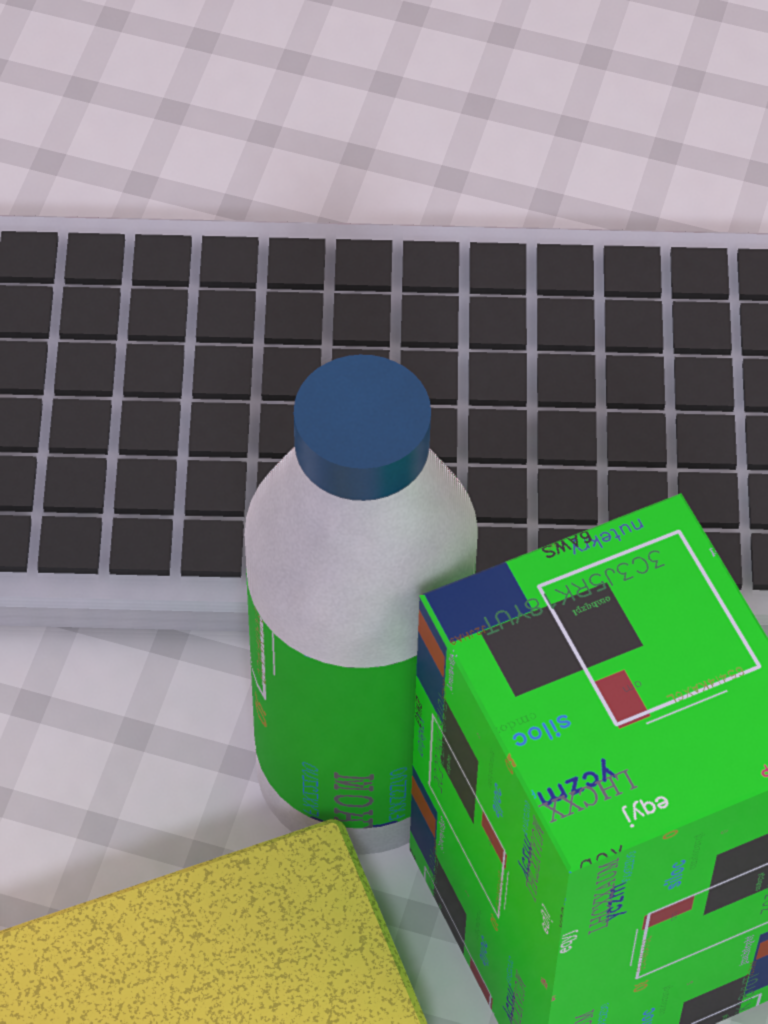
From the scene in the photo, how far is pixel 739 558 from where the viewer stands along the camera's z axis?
849 millimetres

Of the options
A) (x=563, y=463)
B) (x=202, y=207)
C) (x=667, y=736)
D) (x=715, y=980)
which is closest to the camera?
(x=667, y=736)

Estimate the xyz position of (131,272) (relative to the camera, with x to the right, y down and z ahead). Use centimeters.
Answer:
(-7.1, -6.8, 90.1)

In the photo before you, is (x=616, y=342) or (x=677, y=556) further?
(x=616, y=342)

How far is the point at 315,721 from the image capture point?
2.506ft

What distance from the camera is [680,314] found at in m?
0.891

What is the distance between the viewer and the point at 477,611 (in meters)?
0.709

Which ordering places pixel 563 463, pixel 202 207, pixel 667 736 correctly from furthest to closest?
1. pixel 202 207
2. pixel 563 463
3. pixel 667 736

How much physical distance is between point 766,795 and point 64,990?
0.185 meters

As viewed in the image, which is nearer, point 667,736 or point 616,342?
point 667,736

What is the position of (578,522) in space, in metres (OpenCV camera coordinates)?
(0.052, 0.003, 0.856)

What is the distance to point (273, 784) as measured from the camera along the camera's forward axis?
81.1 cm

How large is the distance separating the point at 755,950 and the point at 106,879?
168 mm

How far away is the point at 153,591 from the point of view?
84.5cm

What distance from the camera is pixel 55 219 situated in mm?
911

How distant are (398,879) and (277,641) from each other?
0.101 meters

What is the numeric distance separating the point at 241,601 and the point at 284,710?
7.9cm

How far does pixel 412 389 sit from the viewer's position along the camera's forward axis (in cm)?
69.9

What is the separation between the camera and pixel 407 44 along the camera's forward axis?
0.965 meters

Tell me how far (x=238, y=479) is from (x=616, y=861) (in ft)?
0.710

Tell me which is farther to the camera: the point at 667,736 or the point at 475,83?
the point at 475,83

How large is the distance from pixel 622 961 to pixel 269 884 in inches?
3.84

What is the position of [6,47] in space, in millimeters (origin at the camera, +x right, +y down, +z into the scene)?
(-114, -140, 963)
